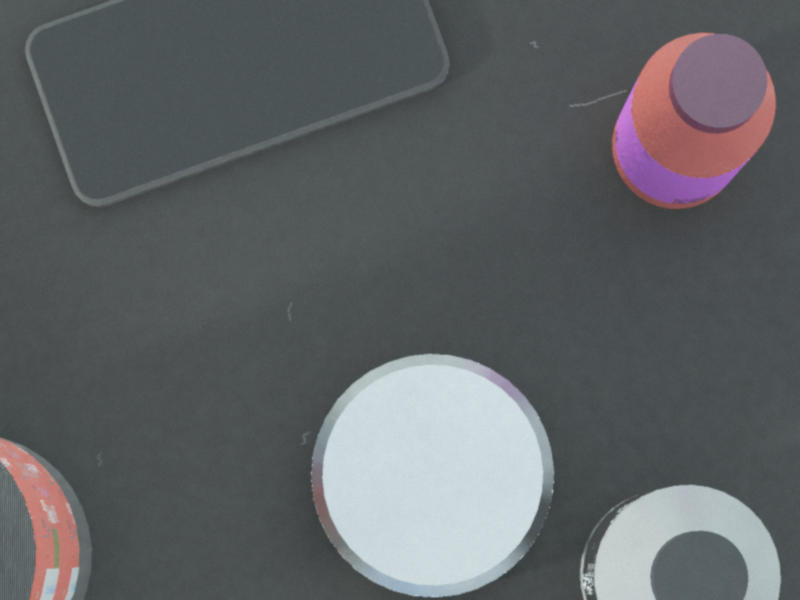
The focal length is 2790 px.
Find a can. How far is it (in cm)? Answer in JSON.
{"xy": [432, 475], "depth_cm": 97.5}
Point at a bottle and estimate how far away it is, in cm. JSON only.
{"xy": [693, 119], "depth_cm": 87.9}
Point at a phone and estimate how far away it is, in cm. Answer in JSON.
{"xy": [218, 80], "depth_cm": 101.4}
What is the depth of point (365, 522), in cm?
97.3
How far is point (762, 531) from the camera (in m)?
0.919
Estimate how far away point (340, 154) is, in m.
1.020
